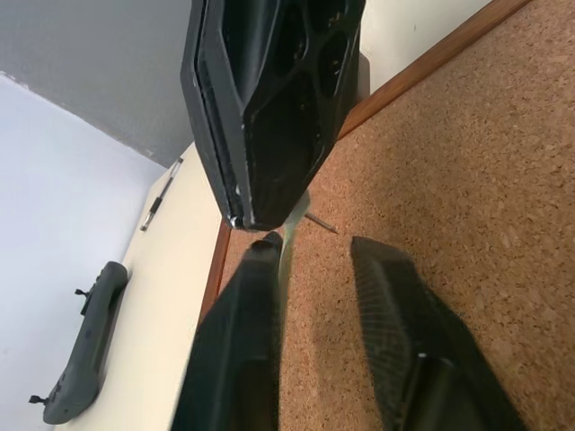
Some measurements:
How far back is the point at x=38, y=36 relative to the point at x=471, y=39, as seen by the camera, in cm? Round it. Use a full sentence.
With the point at x=471, y=39 set to zero depth, the point at x=38, y=36 sits at 40 cm.
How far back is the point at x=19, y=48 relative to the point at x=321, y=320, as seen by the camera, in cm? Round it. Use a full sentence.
With the point at x=321, y=320 set to zero depth, the point at x=19, y=48 sits at 42 cm.
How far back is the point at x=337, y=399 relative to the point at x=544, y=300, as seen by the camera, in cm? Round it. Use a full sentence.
With the point at x=544, y=300 set to zero depth, the point at x=337, y=399 sits at 4 cm.
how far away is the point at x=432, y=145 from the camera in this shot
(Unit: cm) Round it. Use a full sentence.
From where the picture was taken, the point at x=432, y=145 is about 16 cm away.
